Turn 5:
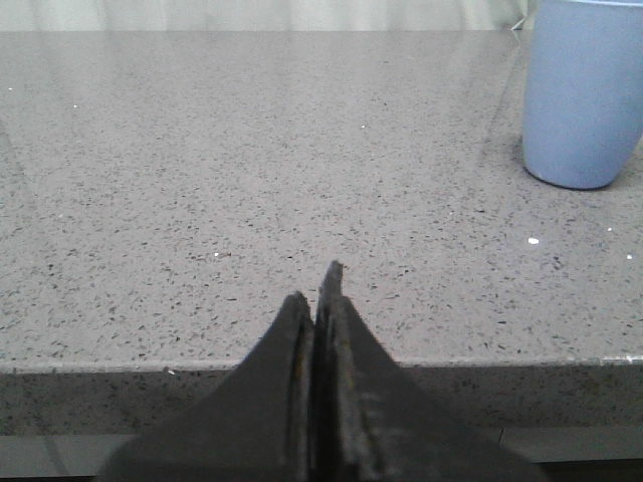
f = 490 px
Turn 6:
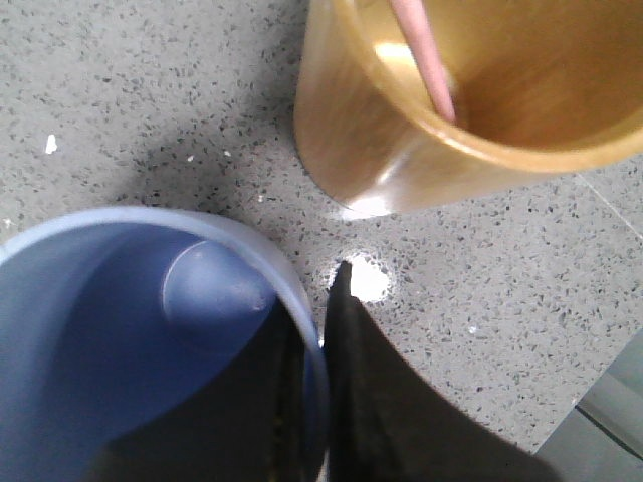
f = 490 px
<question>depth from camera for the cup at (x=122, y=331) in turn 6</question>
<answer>about 152 millimeters</answer>
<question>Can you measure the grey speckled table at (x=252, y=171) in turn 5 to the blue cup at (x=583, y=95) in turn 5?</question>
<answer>about 197 millimeters</answer>
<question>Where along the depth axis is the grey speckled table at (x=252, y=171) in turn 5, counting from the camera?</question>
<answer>about 324 millimeters</answer>
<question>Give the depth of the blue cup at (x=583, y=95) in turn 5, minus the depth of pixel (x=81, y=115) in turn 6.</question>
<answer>61 millimeters</answer>
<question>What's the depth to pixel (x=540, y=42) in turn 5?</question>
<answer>about 276 millimeters</answer>
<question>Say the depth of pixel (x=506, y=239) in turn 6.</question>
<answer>about 221 millimeters</answer>
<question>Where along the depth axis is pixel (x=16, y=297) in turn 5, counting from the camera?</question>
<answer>about 216 millimeters</answer>
